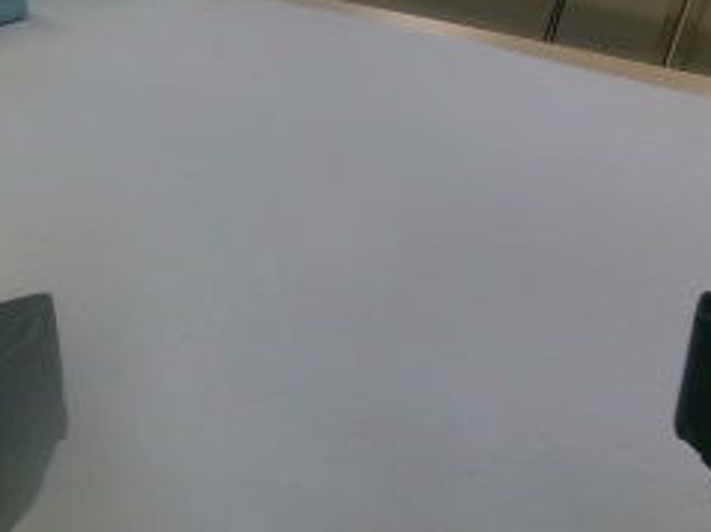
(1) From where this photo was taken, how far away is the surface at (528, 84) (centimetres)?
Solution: About 39.5 centimetres
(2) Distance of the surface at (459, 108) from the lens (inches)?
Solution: About 14.3 inches
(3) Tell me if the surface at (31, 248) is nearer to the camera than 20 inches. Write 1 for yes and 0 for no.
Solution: 1
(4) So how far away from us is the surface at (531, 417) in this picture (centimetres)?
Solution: About 18.9 centimetres
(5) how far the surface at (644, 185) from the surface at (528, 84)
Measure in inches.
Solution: About 4.7 inches
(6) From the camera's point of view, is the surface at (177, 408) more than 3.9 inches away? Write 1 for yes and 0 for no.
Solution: 1
